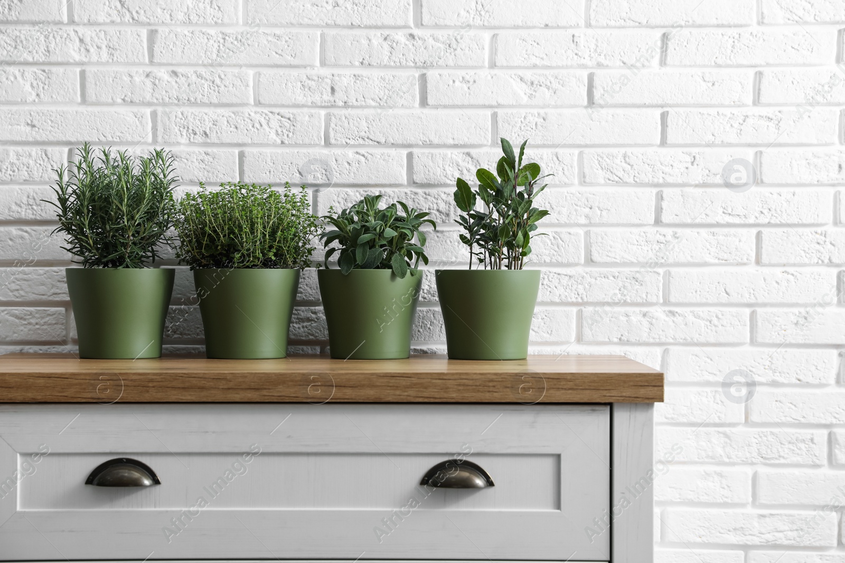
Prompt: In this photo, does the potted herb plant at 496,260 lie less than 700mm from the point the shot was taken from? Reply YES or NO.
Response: NO

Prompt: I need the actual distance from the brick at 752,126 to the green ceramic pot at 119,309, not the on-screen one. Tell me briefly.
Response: About 846mm apart.

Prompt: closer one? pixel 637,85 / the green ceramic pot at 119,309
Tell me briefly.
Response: Should be the green ceramic pot at 119,309.

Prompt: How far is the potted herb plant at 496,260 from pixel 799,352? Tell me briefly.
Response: Close to 443mm.

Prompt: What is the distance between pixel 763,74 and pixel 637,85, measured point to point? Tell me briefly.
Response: Estimated: 169mm.

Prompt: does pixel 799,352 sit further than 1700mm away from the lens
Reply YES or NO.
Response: NO

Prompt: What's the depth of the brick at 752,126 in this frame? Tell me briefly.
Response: Somewhere near 1135mm.

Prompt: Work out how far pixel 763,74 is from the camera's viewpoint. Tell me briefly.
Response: I'd estimate 1135mm.

